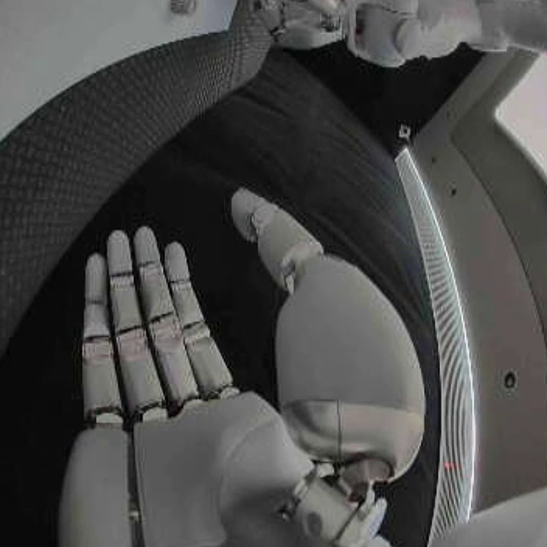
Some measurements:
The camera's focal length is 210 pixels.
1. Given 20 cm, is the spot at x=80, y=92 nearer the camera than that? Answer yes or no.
Yes
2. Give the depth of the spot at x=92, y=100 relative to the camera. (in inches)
Roughly 4.2 in
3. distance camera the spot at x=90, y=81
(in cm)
Roughly 9.4 cm
